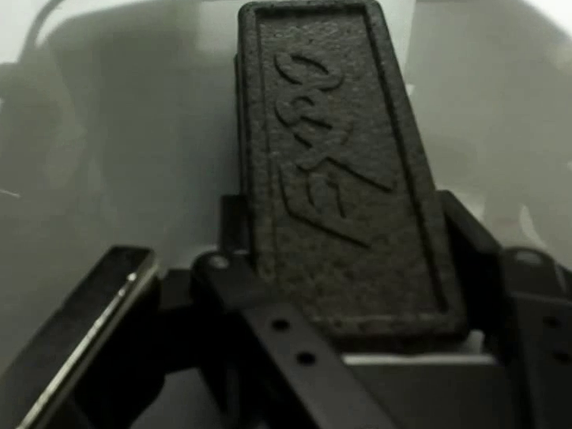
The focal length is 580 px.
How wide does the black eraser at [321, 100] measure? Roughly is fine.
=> 5 cm
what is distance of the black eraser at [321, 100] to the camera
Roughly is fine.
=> 17 cm
